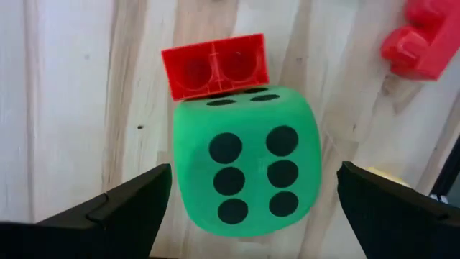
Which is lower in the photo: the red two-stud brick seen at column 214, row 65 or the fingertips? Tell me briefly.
The fingertips are lower in the photo.
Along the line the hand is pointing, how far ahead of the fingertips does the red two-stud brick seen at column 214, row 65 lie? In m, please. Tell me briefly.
Something like 0.052 metres.
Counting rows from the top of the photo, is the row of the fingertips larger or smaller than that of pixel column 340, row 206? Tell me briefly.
The row number is smaller for the fingertips.
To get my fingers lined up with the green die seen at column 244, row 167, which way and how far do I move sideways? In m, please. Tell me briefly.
0.004 metres to the left or so.
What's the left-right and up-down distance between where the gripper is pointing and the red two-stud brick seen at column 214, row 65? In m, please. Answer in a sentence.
That's 0.021 metres to the left and 0.045 metres up.
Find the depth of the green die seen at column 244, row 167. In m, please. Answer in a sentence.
I'd say 0.109 metres.
